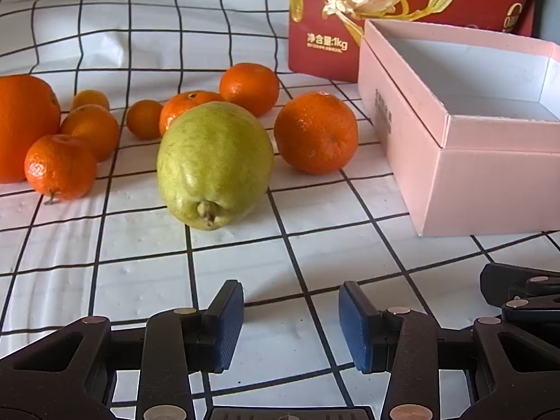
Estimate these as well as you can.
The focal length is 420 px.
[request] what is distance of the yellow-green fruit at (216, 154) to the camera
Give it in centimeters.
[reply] 18.4
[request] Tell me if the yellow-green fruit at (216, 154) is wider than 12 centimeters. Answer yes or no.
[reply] no
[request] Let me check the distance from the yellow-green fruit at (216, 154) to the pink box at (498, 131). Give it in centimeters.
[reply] 12.8
